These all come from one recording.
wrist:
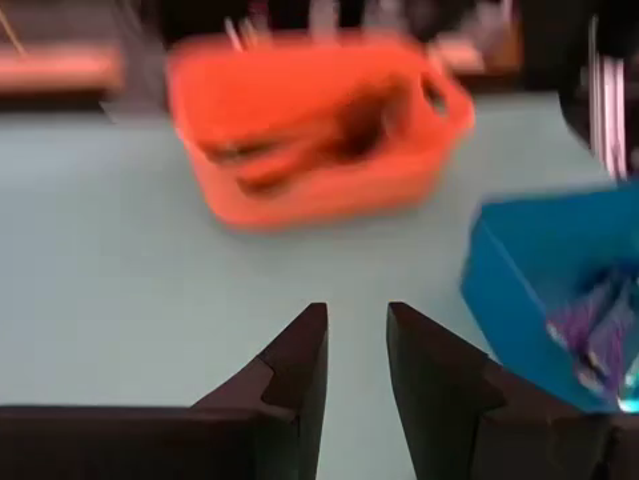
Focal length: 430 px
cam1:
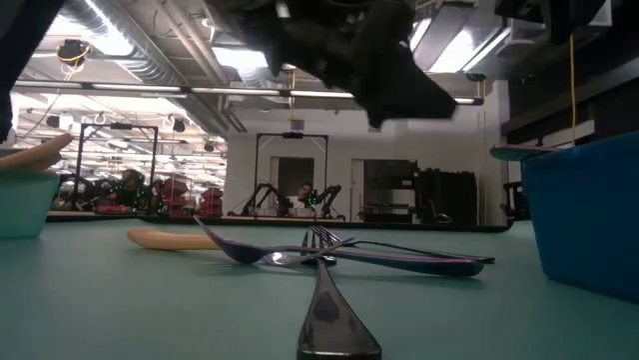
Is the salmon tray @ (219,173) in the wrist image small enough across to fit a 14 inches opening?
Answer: Yep.
